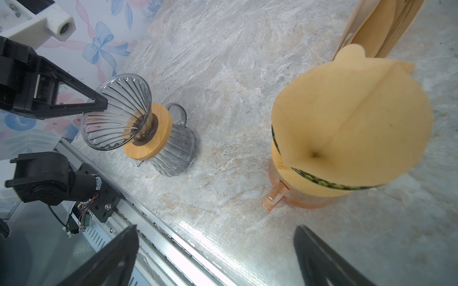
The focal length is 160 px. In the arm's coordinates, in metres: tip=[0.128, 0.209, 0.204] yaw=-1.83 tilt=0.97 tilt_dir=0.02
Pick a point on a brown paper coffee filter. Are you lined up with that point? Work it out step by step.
Brown paper coffee filter: pixel (352, 115)
Going straight down, the gripper lands at: (260, 227)
Error right in the picture ≈ 0.111 m
Error up in the picture ≈ 0.086 m
Picture right, in the arm's axes = (cos(yaw), sin(yaw)) = (cos(-1.83), sin(-1.83)) = (-0.256, -0.967)
Picture up, in the arm's axes = (-sin(yaw), cos(yaw)) = (0.967, -0.256)
Move = error right * picture right + error up * picture up = 0.111 * (-0.256, -0.967) + 0.086 * (0.967, -0.256) = (0.055, -0.129) m
Target = tip + move = (0.128, 0.209) + (0.055, -0.129) = (0.183, 0.080) m
Length of the move = sqrt(0.055^2 + (-0.129)^2) = 0.140 m
Lined up (within 0.02 m)? 0.140 >= 0.02, so no
